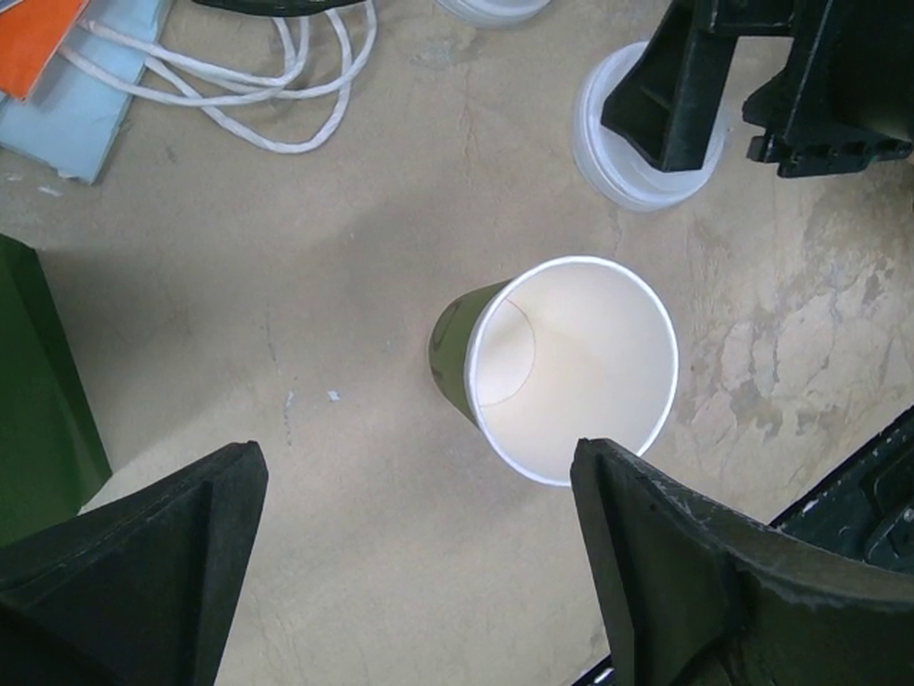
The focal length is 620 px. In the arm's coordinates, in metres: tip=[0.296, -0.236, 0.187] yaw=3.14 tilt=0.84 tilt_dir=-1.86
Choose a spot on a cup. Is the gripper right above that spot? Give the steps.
Cup: pixel (551, 349)
Going straight down, the gripper lands at: (335, 385)
Offset right in the picture ≈ 0.115 m
Offset up in the picture ≈ 0.018 m
Picture right, in the arm's axes = (cos(yaw), sin(yaw)) = (cos(3.14), sin(3.14)) = (-1.000, 0.002)
Picture up, in the arm's axes = (-sin(yaw), cos(yaw)) = (-0.002, -1.000)
Move = offset right · picture right + offset up · picture up = 0.115 · (-1.000, 0.002) + 0.018 · (-0.002, -1.000) = (-0.115, -0.018) m
Goal = tip + move = (0.296, -0.236) + (-0.115, -0.018) = (0.181, -0.254) m
Distance to move = √((-0.115)² + (-0.018)²) = 0.116 m
Lined up (within 0.02 m)? 0.116 ≥ 0.02, so no
